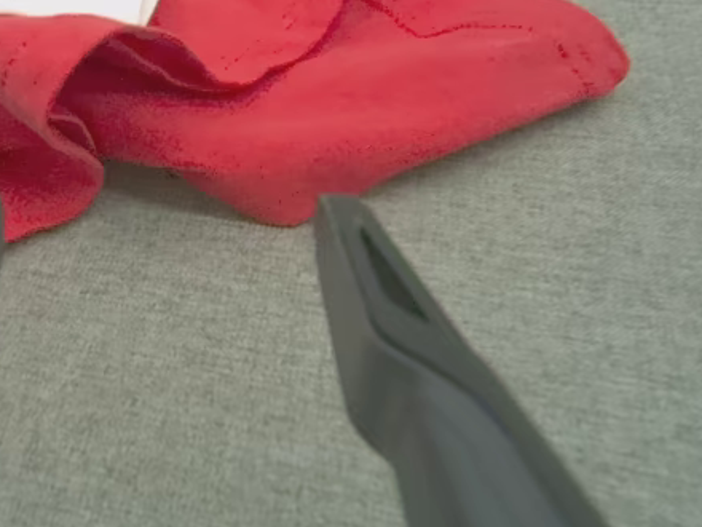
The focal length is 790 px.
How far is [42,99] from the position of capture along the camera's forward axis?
0.136 meters

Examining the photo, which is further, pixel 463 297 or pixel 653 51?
pixel 653 51

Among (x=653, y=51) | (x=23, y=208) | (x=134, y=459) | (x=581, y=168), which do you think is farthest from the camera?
(x=653, y=51)

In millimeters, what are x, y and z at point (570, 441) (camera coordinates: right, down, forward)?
(37, 31, 160)

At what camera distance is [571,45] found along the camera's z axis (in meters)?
0.201

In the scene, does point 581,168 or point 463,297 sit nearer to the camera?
point 463,297

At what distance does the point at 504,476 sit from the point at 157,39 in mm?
113

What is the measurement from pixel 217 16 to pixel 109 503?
131mm

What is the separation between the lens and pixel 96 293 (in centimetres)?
17.0

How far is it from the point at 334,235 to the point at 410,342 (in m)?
0.019

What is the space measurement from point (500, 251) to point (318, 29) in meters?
0.077

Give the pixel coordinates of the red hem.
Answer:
(225, 107)

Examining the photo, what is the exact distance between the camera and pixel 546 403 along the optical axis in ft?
0.538

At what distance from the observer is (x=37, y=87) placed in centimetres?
13.6

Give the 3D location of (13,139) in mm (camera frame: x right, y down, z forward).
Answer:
(-77, -27, 169)

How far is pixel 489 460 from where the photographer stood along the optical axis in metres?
0.079

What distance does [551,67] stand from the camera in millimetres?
198

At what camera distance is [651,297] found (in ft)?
0.589
